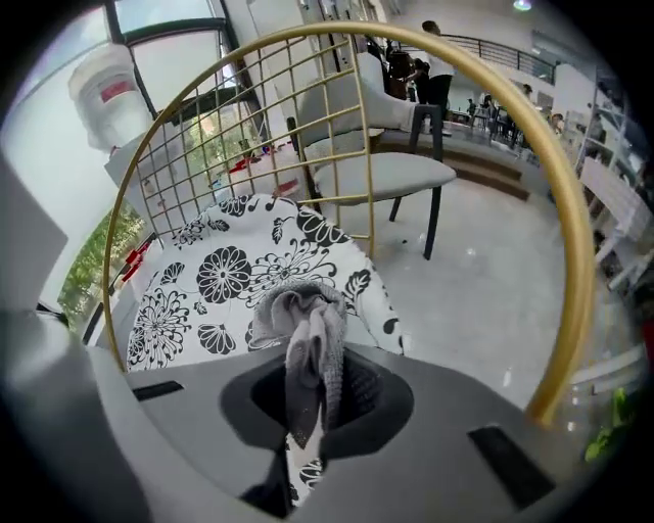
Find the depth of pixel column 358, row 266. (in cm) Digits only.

13

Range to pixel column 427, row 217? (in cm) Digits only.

85

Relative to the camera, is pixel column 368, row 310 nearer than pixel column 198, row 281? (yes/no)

yes

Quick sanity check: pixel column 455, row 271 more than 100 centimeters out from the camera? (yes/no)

no

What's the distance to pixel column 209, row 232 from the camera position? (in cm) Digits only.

21

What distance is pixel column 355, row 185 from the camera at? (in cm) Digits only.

37

